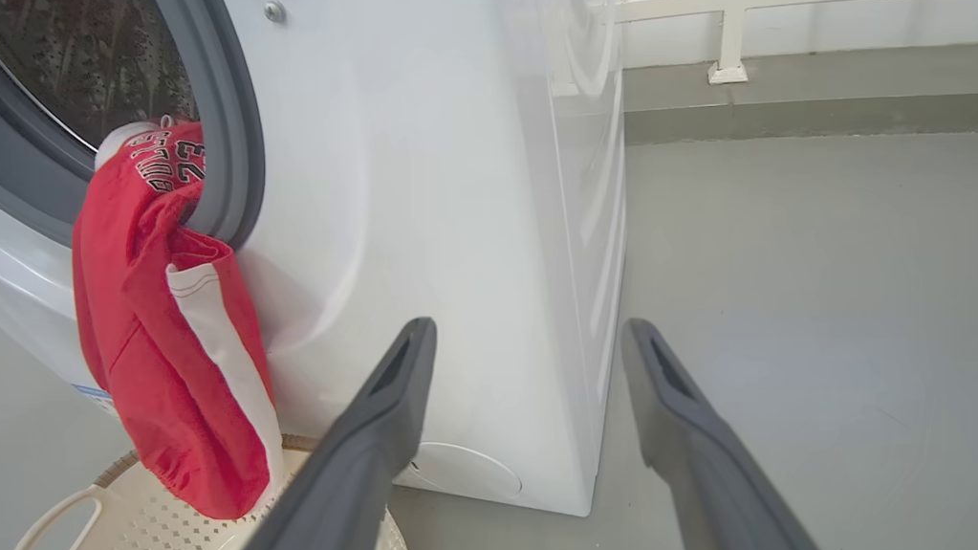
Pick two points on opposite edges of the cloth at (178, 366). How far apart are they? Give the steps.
Physical size ≈ 29.5 cm
Endpoints: (111, 135), (223, 517)
Apparent size = √((223 − 111)² + (517 − 135)²) = 398 px
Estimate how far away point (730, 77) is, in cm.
86.0
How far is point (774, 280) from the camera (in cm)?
59.8
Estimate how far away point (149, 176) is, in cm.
29.5
